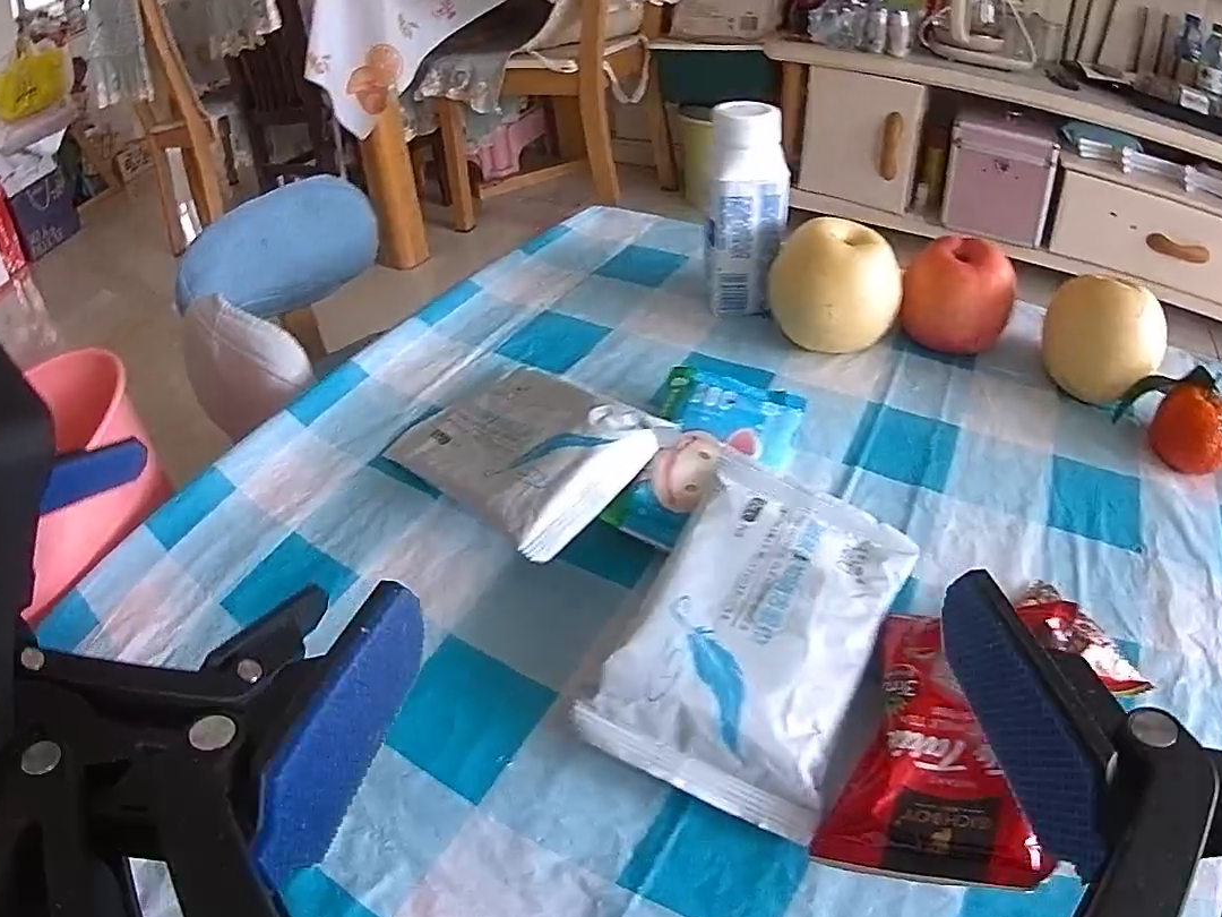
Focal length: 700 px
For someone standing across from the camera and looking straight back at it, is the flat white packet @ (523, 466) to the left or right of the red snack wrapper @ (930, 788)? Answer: Right.
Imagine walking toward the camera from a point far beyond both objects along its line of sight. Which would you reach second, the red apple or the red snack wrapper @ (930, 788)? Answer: The red snack wrapper.
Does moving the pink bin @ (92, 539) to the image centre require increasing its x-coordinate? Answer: Yes.
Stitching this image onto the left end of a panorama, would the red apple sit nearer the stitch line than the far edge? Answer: Yes.
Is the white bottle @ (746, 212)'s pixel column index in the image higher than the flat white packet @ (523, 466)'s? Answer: Yes.
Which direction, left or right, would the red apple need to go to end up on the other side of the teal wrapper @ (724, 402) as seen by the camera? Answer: Left.
